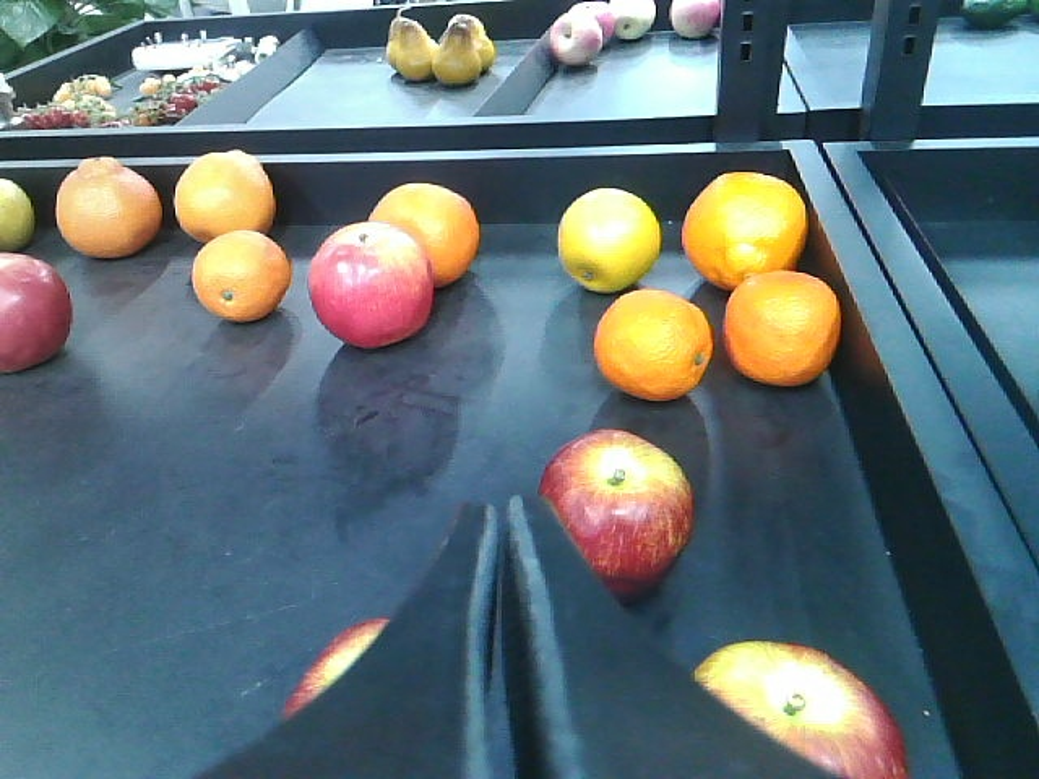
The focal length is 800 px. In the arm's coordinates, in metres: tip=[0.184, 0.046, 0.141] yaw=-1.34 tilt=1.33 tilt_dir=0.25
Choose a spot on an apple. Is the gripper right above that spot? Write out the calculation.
Apple: at (617, 508)
Where the gripper would land: below the picture
Error right in the picture ≈ 0.042 m
Error up in the picture ≈ 0.170 m
Picture right, in the arm's axes = (cos(yaw), sin(yaw)) = (cos(-1.34), sin(-1.34)) = (0.229, -0.973)
Picture up, in the arm's axes = (-sin(yaw), cos(yaw)) = (0.973, 0.229)
Move = error right · picture right + error up · picture up = 0.042 · (0.229, -0.973) + 0.170 · (0.973, 0.229) = (0.175, -0.002) m
Goal = tip + move = (0.184, 0.046) + (0.175, -0.002) = (0.359, 0.044) m
Distance to move = √(0.175² + (-0.002)²) = 0.175 m
Lined up (within 0.02 m)? 0.175 ≥ 0.02, so no
